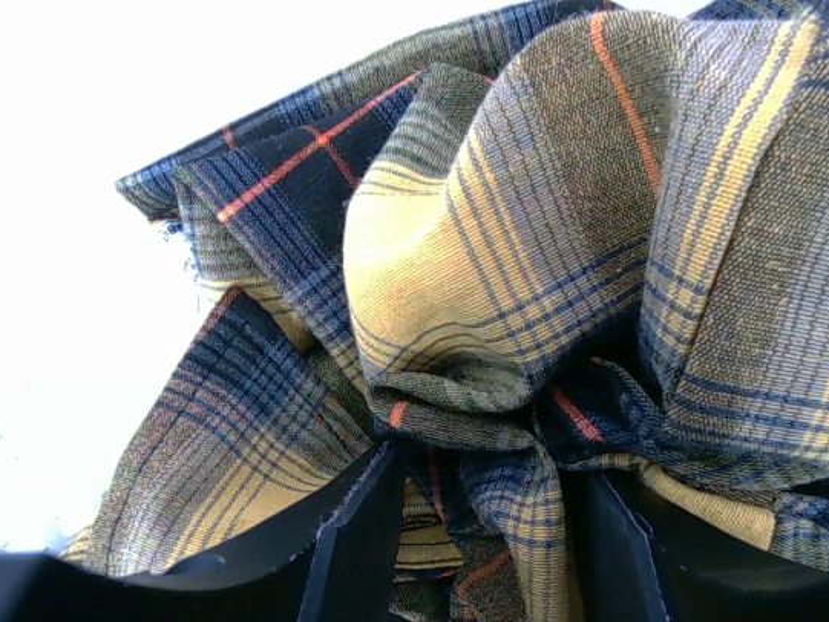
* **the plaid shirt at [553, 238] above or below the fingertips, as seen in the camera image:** above
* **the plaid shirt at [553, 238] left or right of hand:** right
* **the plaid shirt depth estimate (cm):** 9.7
